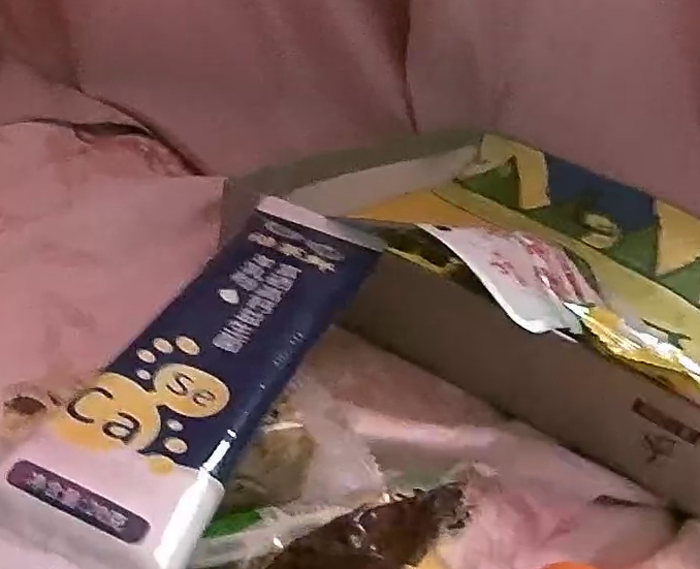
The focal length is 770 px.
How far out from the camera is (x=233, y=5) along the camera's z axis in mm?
448

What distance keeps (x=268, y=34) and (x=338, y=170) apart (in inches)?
5.54

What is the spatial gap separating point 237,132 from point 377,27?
0.419 feet

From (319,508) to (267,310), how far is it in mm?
58

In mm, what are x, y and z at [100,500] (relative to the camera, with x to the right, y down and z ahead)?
(-44, 38, 128)

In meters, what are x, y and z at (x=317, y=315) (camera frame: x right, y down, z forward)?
(-0.009, 0.008, 0.210)

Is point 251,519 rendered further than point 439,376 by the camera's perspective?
No

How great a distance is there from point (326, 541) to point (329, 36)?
384mm

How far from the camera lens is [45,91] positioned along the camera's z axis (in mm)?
408

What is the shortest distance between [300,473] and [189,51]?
335 millimetres

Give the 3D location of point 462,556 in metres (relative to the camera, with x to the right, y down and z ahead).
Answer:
(0.030, 0.070, 0.192)

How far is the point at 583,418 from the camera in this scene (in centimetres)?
23.6

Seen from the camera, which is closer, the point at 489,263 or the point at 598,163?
the point at 489,263

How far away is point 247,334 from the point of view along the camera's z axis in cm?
18.8

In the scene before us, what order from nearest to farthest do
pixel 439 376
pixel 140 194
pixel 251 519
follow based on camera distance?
pixel 251 519 < pixel 439 376 < pixel 140 194

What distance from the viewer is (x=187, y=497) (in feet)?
0.444

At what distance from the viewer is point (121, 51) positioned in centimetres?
42.8

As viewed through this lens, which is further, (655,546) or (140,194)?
(140,194)

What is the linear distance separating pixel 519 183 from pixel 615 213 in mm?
63

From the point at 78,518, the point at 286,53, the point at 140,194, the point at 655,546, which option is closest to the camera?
the point at 78,518

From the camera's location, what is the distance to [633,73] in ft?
1.642

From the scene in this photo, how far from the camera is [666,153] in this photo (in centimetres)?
50.2

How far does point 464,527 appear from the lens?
201mm
